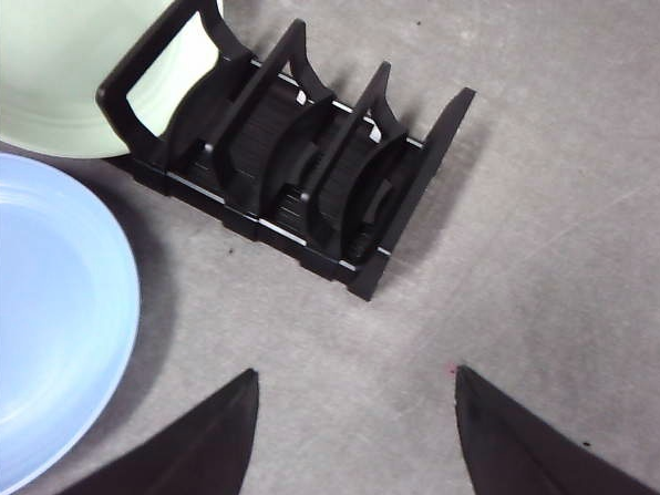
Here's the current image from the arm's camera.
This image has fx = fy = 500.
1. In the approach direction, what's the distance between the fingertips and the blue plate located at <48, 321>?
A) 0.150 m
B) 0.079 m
A
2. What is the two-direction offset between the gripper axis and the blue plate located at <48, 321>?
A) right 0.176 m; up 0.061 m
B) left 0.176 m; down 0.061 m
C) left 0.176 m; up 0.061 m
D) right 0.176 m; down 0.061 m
B
